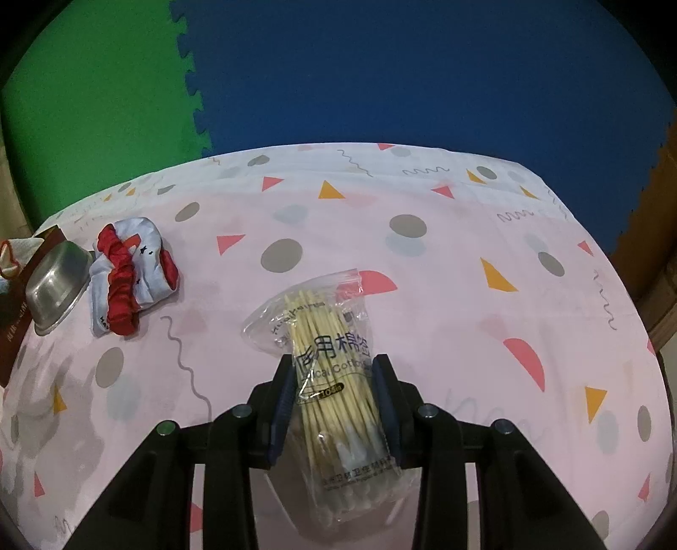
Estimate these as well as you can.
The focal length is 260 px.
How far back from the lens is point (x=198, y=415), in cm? 11 cm.
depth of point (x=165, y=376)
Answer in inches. 5 in.
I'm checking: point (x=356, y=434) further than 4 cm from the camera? Yes.
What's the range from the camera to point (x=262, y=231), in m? 0.21 m.
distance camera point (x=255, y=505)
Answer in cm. 8 cm.
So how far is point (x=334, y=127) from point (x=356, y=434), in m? 0.38 m.
